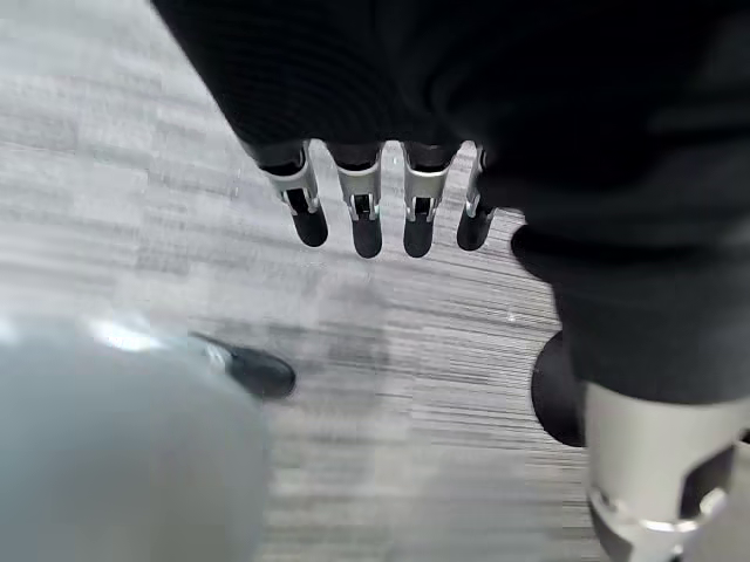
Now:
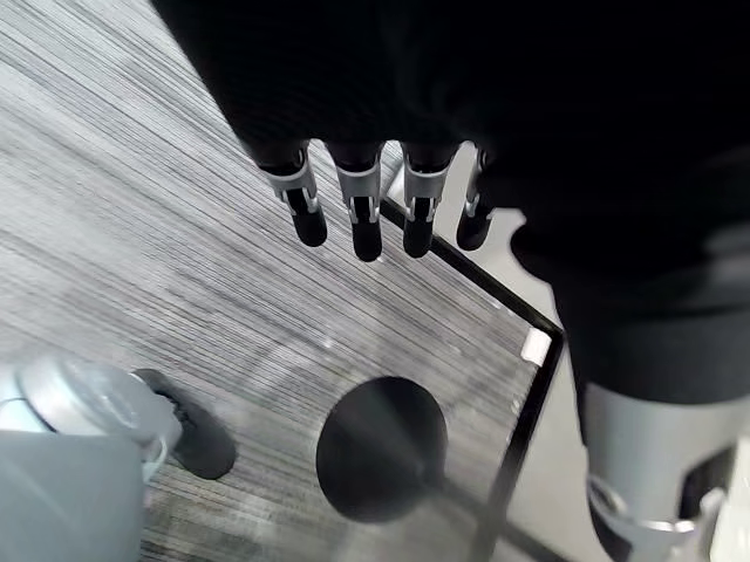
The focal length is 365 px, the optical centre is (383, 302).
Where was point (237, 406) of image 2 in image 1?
[466, 390]
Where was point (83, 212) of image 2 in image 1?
[313, 287]
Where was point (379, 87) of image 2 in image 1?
on the gripper
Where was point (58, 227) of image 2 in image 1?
[302, 306]
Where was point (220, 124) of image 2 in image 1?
hidden
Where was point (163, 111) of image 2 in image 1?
[328, 179]
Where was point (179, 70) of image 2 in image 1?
hidden
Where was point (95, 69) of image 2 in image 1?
hidden
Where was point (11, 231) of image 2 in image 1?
[275, 321]
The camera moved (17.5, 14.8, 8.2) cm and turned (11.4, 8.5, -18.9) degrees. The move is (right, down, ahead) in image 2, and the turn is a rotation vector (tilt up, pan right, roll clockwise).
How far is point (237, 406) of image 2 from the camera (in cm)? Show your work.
Match in image 1: (466, 390)
Lens distortion: small
Corrected for the turn = (466, 390) rotated by (-11.4, -8.5, 18.9) degrees = (368, 484)
Shift in x = 368 - 237 = 131 px
Pixels from centre = 368 - 383 = -15 px
Depth = (focal length * move right - pixels from centre * move ahead) / shift = (365 * 17.5 - (-15) * 8.2) / 131 = (6387.5 - (-123)) / 131 = 6510.5 / 131 = 49.7 cm
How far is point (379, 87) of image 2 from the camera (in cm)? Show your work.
Match in image 1: it moves with the camera, so can't triangulate
Depth: about 6.5 cm
